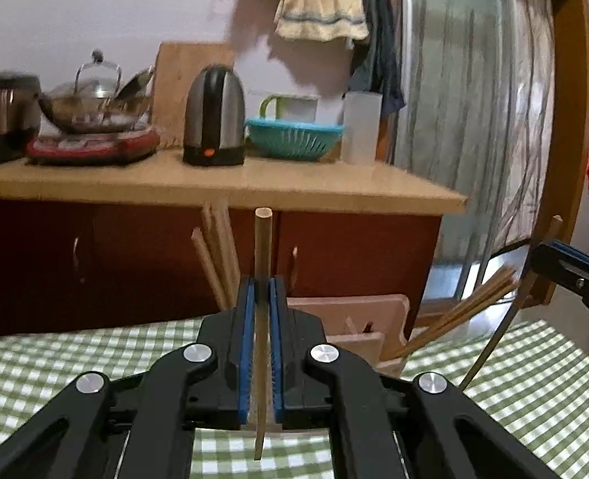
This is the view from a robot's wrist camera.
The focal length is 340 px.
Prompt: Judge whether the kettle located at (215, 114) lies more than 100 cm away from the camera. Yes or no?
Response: no

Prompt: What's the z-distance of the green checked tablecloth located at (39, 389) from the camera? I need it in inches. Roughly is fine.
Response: 12 in

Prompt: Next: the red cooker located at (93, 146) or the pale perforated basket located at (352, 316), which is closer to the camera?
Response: the pale perforated basket

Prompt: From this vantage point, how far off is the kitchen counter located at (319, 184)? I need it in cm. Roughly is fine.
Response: 67 cm

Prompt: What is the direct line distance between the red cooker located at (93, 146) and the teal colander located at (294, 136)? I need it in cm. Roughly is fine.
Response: 50 cm

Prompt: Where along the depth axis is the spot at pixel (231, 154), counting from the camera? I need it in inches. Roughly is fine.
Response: 30 in

